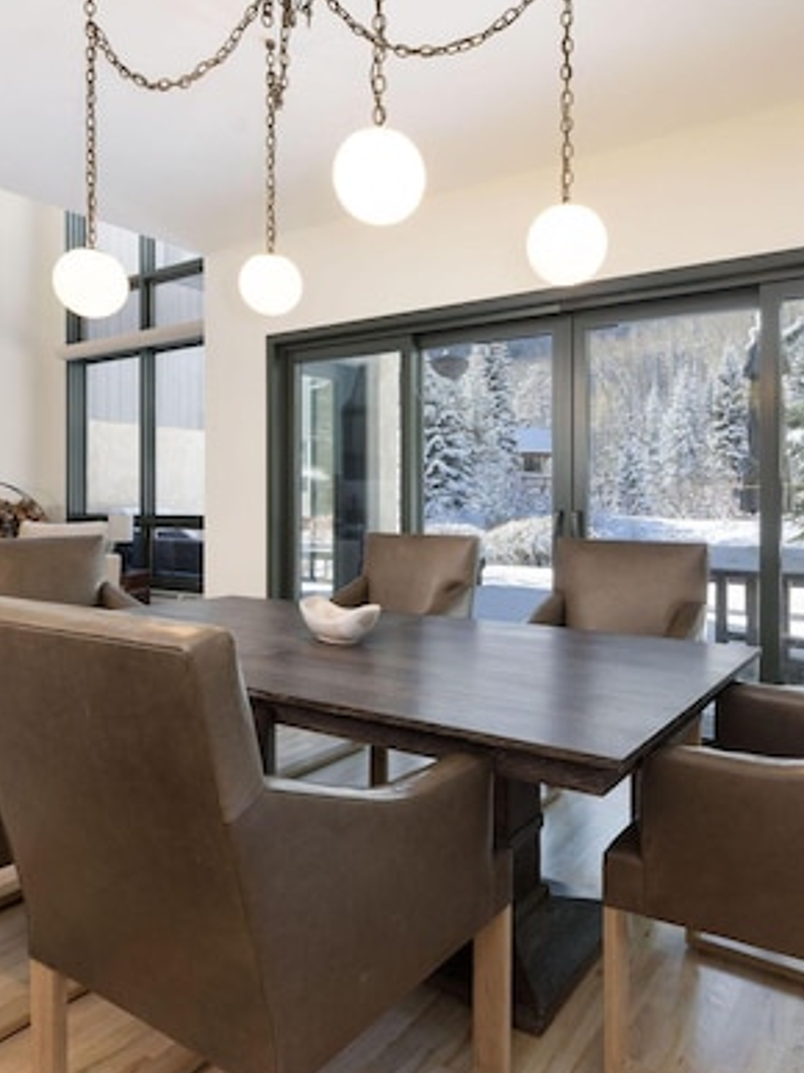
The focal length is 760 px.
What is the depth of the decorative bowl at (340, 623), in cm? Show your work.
Opposite edges: (298, 608), (379, 619)
True span ≈ 21.7 cm
Span in the image = √((379 − 298)² + (619 − 608)²) = 82 px
Depth = focal length × true span ÷ span in the image = 760 × 21.7 ÷ 82 = 201.1 cm
